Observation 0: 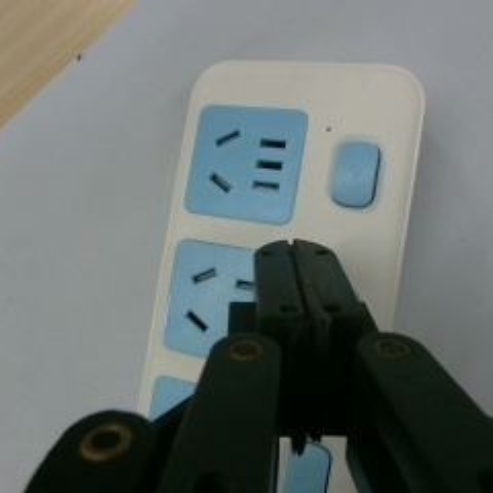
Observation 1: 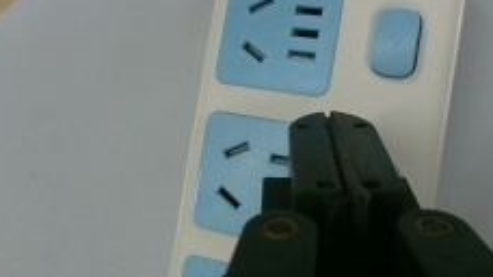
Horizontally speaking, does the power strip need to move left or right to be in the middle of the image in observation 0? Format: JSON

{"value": "left"}

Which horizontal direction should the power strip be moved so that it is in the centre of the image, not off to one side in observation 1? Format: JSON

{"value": "left"}

